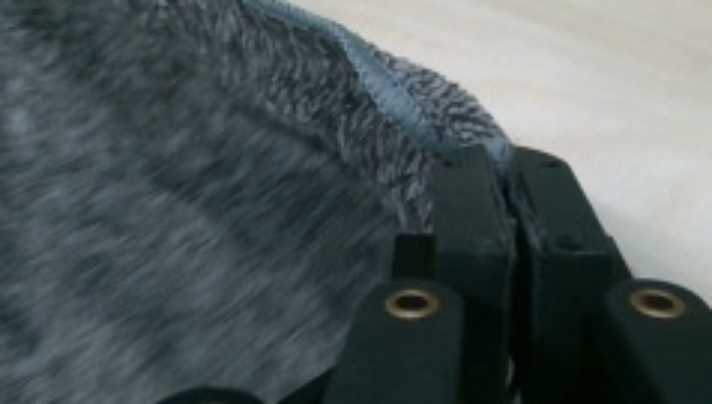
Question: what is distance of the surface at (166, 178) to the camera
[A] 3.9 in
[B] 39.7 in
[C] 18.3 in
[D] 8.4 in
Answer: D

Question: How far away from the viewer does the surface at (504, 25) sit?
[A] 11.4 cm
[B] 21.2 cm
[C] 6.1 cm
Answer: B

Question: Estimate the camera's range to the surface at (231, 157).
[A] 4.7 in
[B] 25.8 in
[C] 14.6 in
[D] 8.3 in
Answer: D

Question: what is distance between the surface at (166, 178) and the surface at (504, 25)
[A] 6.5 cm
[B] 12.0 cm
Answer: B

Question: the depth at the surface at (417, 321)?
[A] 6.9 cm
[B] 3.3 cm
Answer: A

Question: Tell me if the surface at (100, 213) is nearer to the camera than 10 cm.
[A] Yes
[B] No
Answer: B

